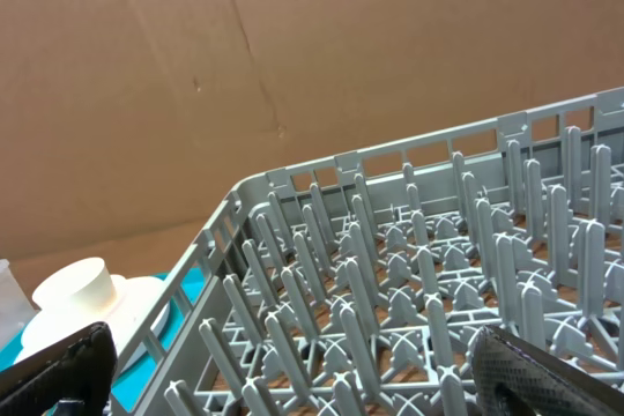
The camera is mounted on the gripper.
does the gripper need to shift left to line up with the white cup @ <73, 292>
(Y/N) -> Y.
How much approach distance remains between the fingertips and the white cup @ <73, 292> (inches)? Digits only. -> 9.3
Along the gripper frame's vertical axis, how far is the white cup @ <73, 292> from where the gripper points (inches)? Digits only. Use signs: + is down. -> 6.6
